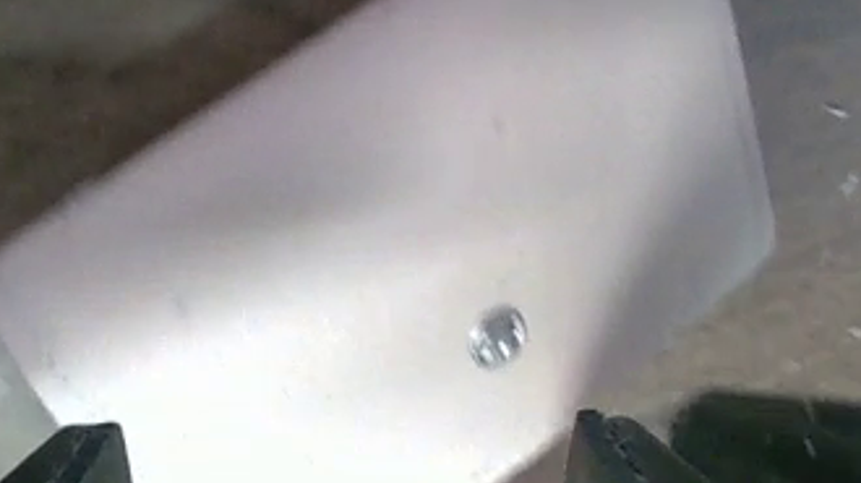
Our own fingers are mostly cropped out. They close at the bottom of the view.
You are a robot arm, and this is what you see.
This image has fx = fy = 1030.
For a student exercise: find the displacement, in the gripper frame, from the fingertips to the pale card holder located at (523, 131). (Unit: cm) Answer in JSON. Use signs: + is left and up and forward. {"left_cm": -2.3, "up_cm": 1.2, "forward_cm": 4.9}
